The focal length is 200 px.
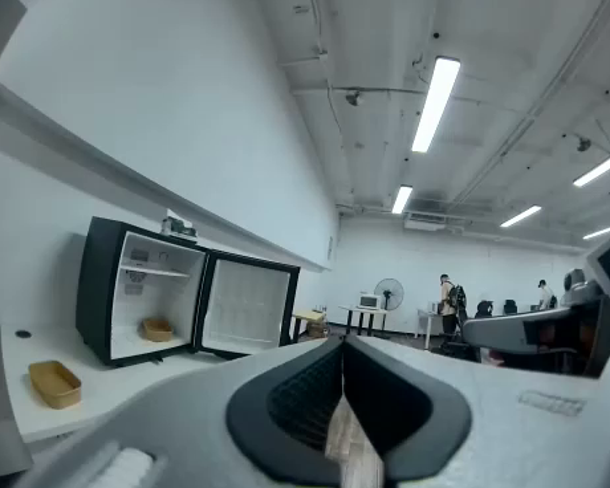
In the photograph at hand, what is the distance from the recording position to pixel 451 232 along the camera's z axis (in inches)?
169.18

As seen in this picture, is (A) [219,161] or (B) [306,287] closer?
(A) [219,161]

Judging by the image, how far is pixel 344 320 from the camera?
4684 mm

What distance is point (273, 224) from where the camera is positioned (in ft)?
6.693

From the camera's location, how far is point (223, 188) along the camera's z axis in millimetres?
1305

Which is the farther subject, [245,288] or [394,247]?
[394,247]

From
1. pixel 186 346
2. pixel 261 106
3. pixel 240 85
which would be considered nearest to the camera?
pixel 186 346

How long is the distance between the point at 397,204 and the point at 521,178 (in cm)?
254.9

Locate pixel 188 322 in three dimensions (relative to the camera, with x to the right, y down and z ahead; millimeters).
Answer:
(-539, 356, 857)

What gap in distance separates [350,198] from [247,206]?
3.173 metres

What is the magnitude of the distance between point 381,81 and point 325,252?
10.655ft

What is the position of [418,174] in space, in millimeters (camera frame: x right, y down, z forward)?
(2062, -1312, 3187)

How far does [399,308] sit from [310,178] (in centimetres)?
367.9

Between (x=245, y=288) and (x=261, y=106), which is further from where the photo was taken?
(x=261, y=106)

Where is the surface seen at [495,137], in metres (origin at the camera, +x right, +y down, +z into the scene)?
(2.597, -1.538, 1.807)

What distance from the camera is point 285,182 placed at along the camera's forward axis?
2150 millimetres

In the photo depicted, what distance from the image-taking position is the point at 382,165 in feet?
10.320

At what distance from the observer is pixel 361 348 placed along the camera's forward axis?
9.0 centimetres

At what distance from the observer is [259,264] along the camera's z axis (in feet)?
3.023

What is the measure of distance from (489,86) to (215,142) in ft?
8.037

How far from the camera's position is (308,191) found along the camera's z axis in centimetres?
285.0

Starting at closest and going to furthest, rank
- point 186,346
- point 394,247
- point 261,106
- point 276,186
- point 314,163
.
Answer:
point 186,346
point 261,106
point 276,186
point 314,163
point 394,247

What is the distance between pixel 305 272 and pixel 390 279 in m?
2.341
